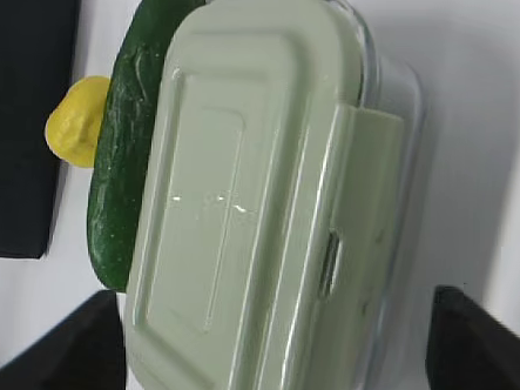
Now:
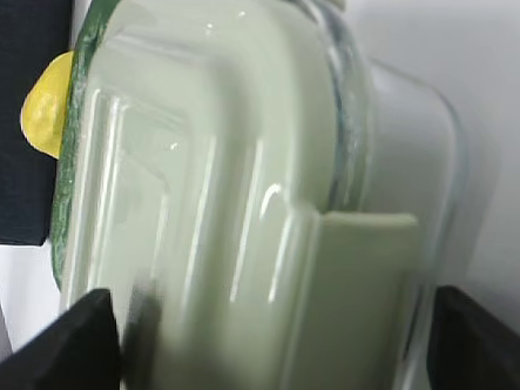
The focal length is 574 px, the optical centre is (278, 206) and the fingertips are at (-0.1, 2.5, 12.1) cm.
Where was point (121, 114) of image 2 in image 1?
[198, 85]
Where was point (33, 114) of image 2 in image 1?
[62, 125]
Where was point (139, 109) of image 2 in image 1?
[217, 77]
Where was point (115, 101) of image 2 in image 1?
[190, 78]
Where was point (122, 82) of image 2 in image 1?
[201, 62]
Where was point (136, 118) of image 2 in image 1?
[215, 83]
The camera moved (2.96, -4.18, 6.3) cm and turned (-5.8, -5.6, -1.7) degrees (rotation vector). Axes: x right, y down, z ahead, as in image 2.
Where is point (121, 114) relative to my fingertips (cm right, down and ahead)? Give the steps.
Match in image 1: (198, 85)
Lens distortion: small
With the camera's turn undone = (198, 85) rotated by (5.8, 5.6, 1.7) degrees = (258, 23)
Disparity in x = 258 - 121 = 137 px
Pixels from centre = 258 - 278 = -20 px
Depth = (focal length × move right - pixels from centre × move ahead) / disparity = (574 × 2.96 - (-20) × 6.3) / 137 = (1699.04 - (-126)) / 137 = 1825.04 / 137 = 13.3 cm
Right of the camera = (x - centre x) × depth / focal length = (121 - 278) × 13.3 / 574 = -3.6 cm
Down from the camera = (y - centre y) × depth / focal length = (114 - 206) × 13.3 / 574 = -2.1 cm
From the fingertips = (right, down, depth) - fingertips = (-3.6, -2.1, 13.3) - (-0.1, 2.5, 12.1) = (-3.5, -4.6, 1.2) cm
Between the fingers? no
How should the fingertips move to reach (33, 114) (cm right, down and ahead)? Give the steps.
Match in image 1: (62, 125)
Lens distortion: small
With the camera's turn undone = (62, 125) rotated by (5.8, 5.6, 1.7) degrees = (124, 63)
Disparity in x = 124 - 33 = 91 px
Pixels from centre = 124 - 278 = -154 px
Depth = (focal length × move right - pixels from centre × move ahead) / disparity = (574 × 2.96 - (-154) × 6.3) / 91 = (1699.04 - (-970.2)) / 91 = 2669.24 / 91 = 29.3 cm
Right of the camera = (x - centre x) × depth / focal length = (33 - 278) × 29.3 / 574 = -12.5 cm
Down from the camera = (y - centre y) × depth / focal length = (114 - 206) × 29.3 / 574 = -4.7 cm
From the fingertips = (right, down, depth) - fingertips = (-12.5, -4.7, 29.3) - (-0.1, 2.5, 12.1) = (-12.4, -7.2, 17.2) cm
Between the fingers? no
